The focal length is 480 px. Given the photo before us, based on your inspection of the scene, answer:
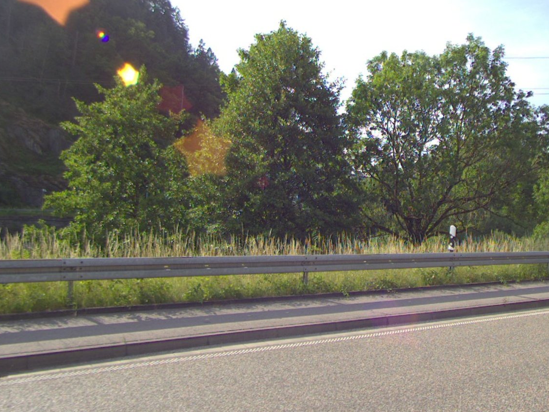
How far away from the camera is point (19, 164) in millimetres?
77963

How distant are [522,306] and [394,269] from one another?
8.83ft

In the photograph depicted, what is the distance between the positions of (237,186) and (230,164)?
174 cm

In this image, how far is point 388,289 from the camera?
9.50m

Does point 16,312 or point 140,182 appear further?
point 140,182

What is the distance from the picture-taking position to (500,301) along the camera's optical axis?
890cm

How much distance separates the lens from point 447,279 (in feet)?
35.0

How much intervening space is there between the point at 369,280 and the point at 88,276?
17.1ft

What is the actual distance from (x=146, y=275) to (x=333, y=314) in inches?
122

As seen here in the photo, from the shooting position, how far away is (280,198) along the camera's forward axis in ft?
59.4

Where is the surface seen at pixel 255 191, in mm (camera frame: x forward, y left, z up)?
(18065, 666, 516)

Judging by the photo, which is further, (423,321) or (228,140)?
(228,140)

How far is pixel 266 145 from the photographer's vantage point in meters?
19.2

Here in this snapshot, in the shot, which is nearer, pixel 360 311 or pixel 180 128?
pixel 360 311

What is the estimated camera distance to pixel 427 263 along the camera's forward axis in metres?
10.9

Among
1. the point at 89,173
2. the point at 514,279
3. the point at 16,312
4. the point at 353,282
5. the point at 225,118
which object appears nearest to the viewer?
the point at 16,312

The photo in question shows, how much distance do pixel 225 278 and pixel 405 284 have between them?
393 cm

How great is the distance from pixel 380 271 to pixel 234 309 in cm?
397

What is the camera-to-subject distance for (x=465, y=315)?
314 inches

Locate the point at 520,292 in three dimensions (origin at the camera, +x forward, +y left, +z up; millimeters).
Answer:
(9708, -5235, -1776)

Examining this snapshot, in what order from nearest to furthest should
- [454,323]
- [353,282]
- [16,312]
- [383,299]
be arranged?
[16,312] → [454,323] → [383,299] → [353,282]

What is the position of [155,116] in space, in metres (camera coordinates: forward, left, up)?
(21.13, 5.04, 3.66)

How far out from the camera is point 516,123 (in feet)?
76.7
